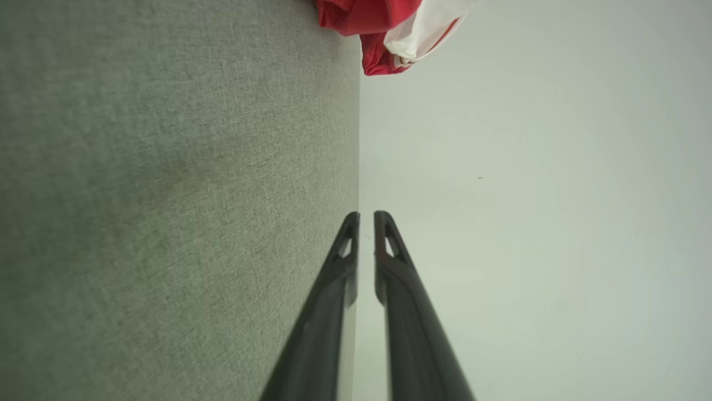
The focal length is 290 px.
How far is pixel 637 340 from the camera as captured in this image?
0.46 meters

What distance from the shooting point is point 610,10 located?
36.4 centimetres

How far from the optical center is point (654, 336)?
45.5cm

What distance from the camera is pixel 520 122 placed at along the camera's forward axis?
433mm

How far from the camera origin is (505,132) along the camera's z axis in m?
0.45

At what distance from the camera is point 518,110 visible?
0.43 meters
